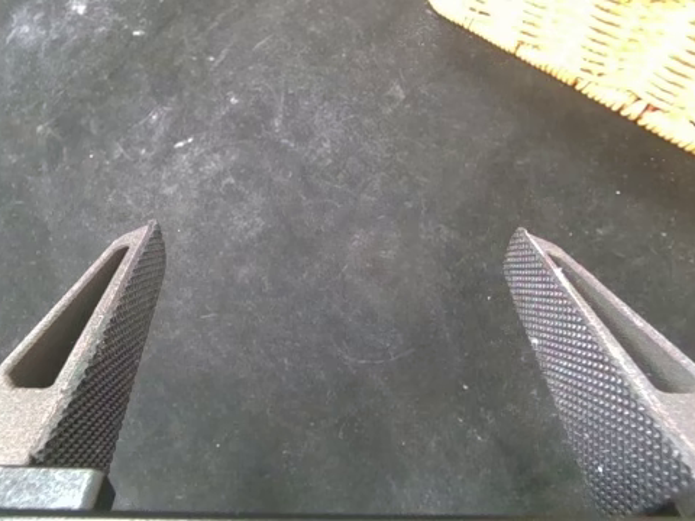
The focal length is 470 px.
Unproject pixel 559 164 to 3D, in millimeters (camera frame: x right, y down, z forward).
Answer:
(91, -42, 214)

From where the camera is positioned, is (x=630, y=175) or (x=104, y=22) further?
(x=104, y=22)

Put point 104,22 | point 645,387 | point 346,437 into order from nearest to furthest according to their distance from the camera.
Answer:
point 645,387
point 346,437
point 104,22

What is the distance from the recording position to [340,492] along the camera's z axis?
0.622 ft

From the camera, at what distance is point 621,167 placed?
8.23 inches

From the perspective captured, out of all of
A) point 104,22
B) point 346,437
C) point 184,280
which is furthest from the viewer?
point 104,22

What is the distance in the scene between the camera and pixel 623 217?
20.2cm

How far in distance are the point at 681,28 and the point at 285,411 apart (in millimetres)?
204

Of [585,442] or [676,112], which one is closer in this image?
[585,442]

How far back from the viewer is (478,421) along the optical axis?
7.43 inches

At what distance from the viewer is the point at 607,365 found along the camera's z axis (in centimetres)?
9.1

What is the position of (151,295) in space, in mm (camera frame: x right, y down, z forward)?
(-52, 9, 119)

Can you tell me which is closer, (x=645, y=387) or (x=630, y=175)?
(x=645, y=387)

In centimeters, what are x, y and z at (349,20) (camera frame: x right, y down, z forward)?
(0.0, -13.1, 25.9)

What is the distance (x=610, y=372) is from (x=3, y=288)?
0.28m

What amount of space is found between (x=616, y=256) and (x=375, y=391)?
0.11m

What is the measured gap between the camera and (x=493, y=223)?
212 millimetres

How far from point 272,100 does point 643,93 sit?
0.17 metres

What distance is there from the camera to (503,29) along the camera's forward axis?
0.747ft

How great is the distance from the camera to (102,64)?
285 mm

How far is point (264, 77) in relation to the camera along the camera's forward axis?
0.26 meters

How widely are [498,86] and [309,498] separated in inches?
8.04

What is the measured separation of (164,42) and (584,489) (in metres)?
0.31
